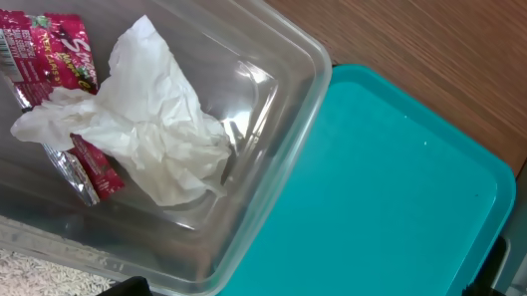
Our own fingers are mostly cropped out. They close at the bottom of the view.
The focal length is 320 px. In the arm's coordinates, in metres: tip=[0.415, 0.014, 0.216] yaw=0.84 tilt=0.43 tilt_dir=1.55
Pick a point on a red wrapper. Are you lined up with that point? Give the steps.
Red wrapper: at (40, 44)
Spot straight below the gripper: (227, 175)
Gap right in the picture ~ -0.126 m
Gap up in the picture ~ 0.100 m
Picture right, in the arm's axes = (cos(yaw), sin(yaw)) = (cos(0.84), sin(0.84)) = (0.667, 0.745)
Picture up, in the arm's axes = (-sin(yaw), cos(yaw)) = (-0.745, 0.667)
Move = gap right * picture right + gap up * picture up = -0.126 * (0.667, 0.745) + 0.100 * (-0.745, 0.667) = (-0.159, -0.027) m
Goal = tip + move = (0.415, 0.014) + (-0.159, -0.027) = (0.256, -0.013) m
Length of the move = sqrt((-0.159)**2 + (-0.027)**2) = 0.161 m
Lined up (within 0.02 m)? 0.161 >= 0.02, so no
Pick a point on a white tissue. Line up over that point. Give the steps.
White tissue: at (143, 121)
Spot straight below the gripper: (227, 175)
Gap right in the picture ~ -0.064 m
Gap up in the picture ~ 0.049 m
Picture right, in the arm's axes = (cos(yaw), sin(yaw)) = (cos(0.84), sin(0.84)) = (0.667, 0.745)
Picture up, in the arm's axes = (-sin(yaw), cos(yaw)) = (-0.745, 0.667)
Move = gap right * picture right + gap up * picture up = -0.064 * (0.667, 0.745) + 0.049 * (-0.745, 0.667) = (-0.079, -0.015) m
Goal = tip + move = (0.415, 0.014) + (-0.079, -0.015) = (0.336, -0.001) m
Length of the move = sqrt((-0.079)**2 + (-0.015)**2) = 0.080 m
Lined up before moving (within 0.02 m)? 0.080 >= 0.02, so no
